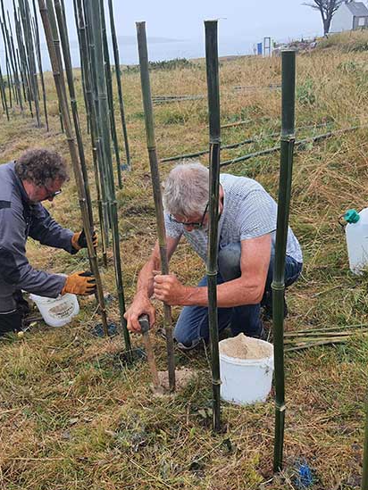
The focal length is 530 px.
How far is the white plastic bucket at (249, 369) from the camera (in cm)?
231.1
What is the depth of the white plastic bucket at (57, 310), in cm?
322.5
